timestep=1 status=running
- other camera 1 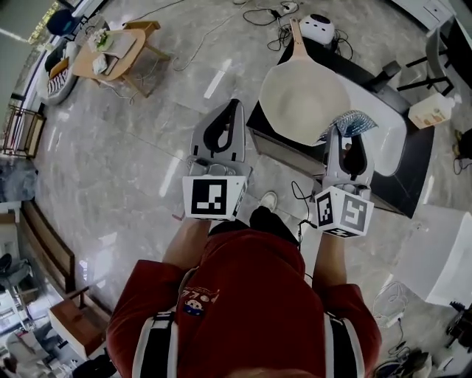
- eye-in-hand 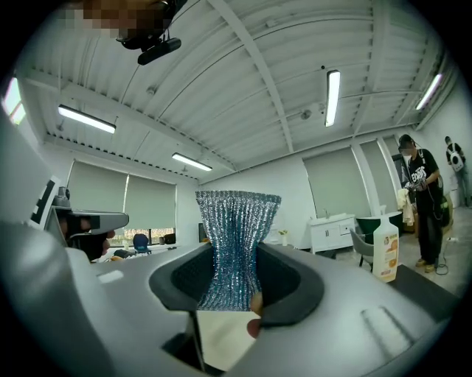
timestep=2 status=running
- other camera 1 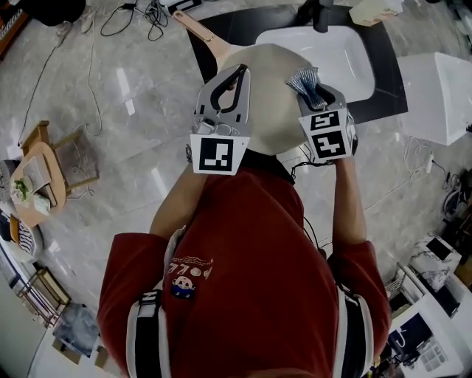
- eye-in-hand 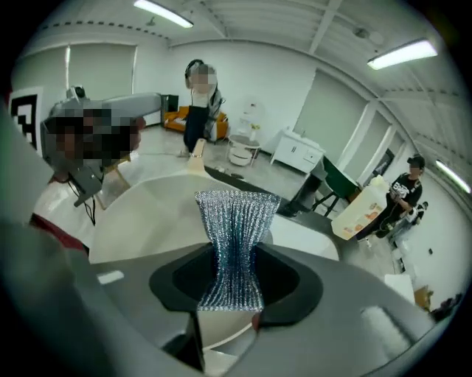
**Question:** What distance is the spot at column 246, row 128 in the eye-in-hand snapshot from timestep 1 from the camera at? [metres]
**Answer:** The depth is 2.08 metres.

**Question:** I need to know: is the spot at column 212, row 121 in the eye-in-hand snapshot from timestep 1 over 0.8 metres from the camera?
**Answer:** Yes

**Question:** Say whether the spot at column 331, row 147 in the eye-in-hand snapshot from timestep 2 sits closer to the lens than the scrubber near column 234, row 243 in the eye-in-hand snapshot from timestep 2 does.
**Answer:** No

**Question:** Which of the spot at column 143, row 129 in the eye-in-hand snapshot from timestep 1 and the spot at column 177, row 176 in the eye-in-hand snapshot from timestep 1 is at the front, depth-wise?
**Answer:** The closer one is the spot at column 143, row 129 in the eye-in-hand snapshot from timestep 1.

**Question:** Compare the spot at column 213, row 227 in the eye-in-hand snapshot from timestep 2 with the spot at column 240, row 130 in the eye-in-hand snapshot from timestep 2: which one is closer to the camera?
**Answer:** The spot at column 213, row 227 in the eye-in-hand snapshot from timestep 2 sits closer.

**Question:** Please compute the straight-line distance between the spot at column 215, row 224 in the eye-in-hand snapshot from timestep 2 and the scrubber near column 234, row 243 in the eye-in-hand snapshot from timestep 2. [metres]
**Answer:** Close to 0.02 metres.

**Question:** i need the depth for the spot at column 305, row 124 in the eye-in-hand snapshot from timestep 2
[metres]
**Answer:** Depth: 2.10 metres.

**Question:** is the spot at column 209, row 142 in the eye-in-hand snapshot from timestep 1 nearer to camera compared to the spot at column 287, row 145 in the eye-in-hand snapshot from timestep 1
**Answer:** Yes

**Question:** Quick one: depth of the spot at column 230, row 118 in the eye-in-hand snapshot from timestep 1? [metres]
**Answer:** About 1.81 metres.

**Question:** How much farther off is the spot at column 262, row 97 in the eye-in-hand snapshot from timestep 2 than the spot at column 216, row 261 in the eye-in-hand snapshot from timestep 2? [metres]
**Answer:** by 1.94 metres

